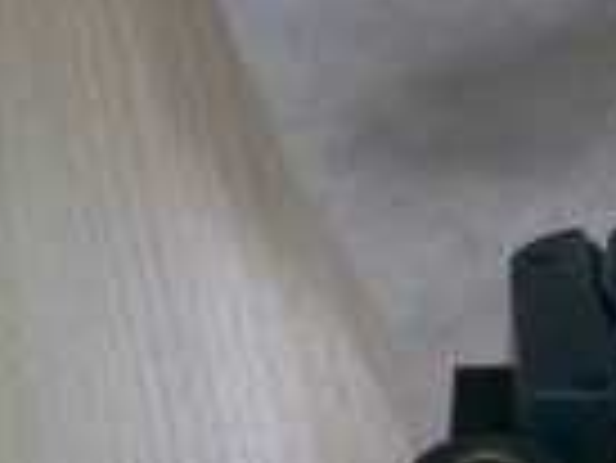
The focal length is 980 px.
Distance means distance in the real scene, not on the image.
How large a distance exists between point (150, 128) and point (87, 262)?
2.2 cm

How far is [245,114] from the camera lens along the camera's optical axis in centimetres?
15.1

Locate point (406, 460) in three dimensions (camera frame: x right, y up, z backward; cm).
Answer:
(1.3, -2.9, -12.1)

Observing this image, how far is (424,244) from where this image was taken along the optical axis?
111mm

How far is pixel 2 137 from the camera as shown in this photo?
0.526 ft

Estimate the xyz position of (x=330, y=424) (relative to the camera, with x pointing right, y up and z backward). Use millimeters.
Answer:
(3, -25, -127)

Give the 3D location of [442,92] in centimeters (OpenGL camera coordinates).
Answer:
(1.5, 1.5, -10.5)

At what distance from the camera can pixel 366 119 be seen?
0.358ft

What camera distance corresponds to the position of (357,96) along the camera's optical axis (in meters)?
0.108

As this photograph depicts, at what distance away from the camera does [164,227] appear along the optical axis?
0.479 ft

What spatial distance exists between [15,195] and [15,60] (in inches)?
0.96

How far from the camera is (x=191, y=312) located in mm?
139

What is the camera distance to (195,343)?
0.137 m

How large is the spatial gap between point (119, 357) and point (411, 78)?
6.0cm

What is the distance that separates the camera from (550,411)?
6.2 centimetres
